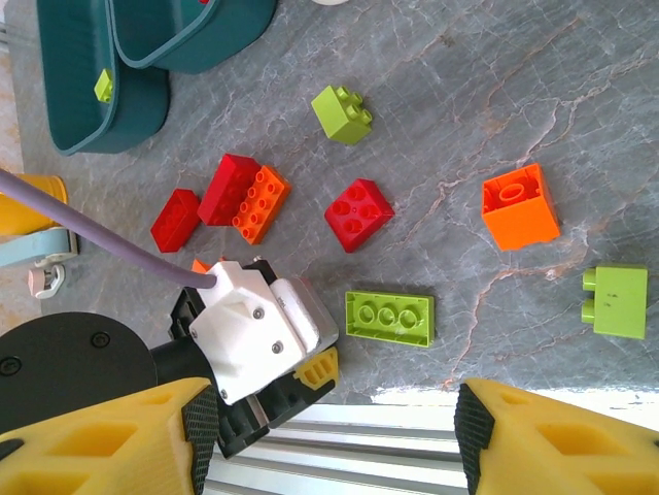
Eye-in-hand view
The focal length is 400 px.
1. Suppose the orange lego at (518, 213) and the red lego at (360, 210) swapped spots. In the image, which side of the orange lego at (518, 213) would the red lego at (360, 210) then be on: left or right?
Right
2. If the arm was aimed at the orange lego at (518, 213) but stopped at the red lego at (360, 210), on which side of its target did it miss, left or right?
Left
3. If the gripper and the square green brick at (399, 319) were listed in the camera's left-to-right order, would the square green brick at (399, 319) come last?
Yes
